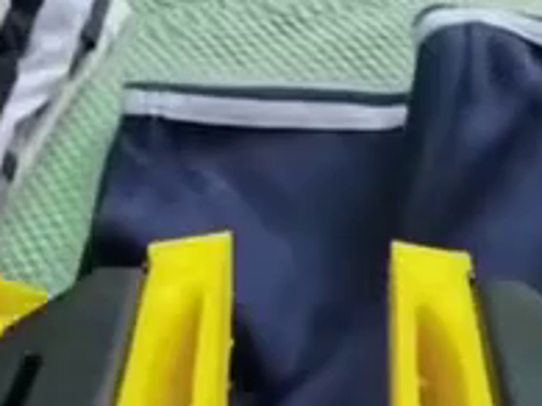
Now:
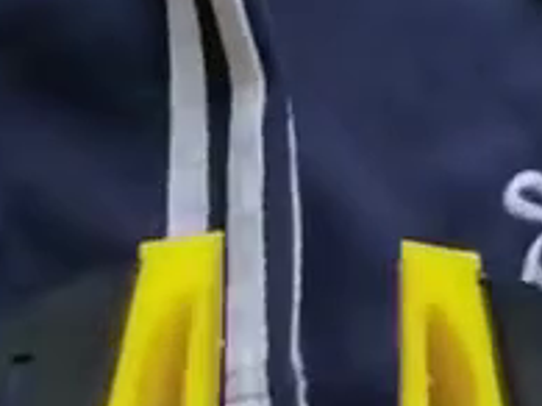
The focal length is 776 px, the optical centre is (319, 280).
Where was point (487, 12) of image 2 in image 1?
out of view
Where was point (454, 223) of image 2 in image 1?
out of view
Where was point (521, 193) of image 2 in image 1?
out of view
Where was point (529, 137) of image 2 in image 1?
out of view
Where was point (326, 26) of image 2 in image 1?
out of view
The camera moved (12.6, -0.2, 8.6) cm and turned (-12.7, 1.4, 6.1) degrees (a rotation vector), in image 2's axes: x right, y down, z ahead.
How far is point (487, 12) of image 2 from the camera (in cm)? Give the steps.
Same point in image 1: out of view, so can't triangulate
Depth ≈ 24.1 cm
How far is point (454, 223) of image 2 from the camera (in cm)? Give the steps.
Same point in image 1: out of view, so can't triangulate
Depth ≈ 22.3 cm
